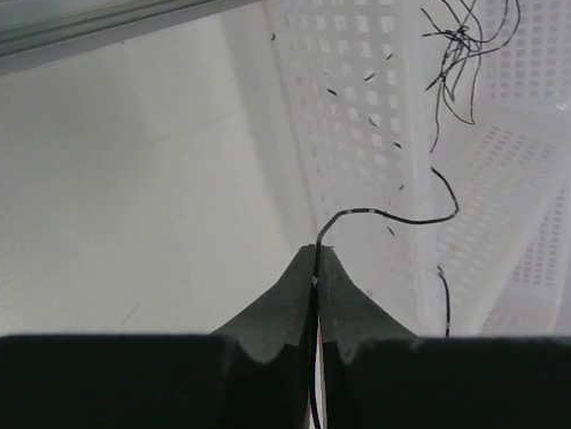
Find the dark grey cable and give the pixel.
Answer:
[414, 222]

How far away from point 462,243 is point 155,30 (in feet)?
0.846

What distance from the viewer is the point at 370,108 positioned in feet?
0.600

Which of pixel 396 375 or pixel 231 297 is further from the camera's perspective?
pixel 231 297

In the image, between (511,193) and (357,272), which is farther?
(511,193)

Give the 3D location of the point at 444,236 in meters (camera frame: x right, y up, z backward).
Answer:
(0.124, -0.017, -0.346)

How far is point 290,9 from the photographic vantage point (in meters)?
0.212

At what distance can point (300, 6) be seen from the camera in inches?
8.00

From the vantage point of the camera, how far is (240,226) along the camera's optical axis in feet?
0.861

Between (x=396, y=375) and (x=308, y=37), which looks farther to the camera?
(x=308, y=37)

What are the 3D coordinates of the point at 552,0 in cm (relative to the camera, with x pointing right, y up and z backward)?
(24.5, 19.7, -39.0)

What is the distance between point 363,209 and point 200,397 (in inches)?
7.79

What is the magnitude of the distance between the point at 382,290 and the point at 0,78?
19.2 cm

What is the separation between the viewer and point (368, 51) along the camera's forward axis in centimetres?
17.0

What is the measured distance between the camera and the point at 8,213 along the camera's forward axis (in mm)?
174

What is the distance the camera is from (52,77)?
0.176m

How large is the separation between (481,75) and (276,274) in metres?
0.321

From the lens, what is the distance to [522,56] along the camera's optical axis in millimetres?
426
